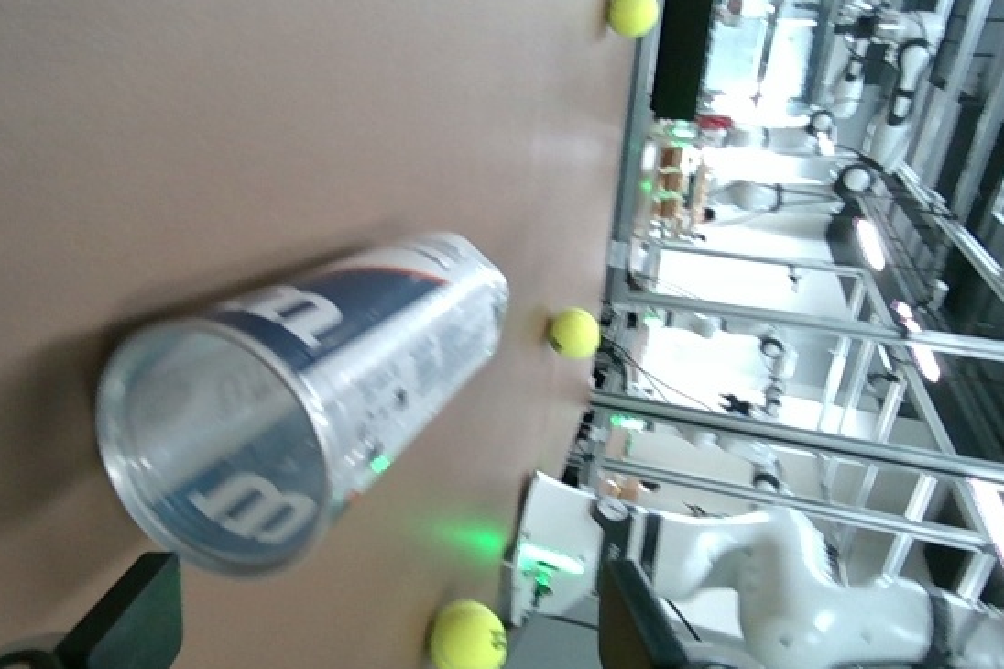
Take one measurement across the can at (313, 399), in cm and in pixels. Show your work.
True span ≈ 7.4 cm
Edges: (274, 285), (348, 499)
Apparent span = √((348 - 274)² + (499 - 285)²) = 226 px
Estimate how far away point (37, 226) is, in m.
0.18
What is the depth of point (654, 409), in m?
1.65
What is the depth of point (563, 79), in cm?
78.9
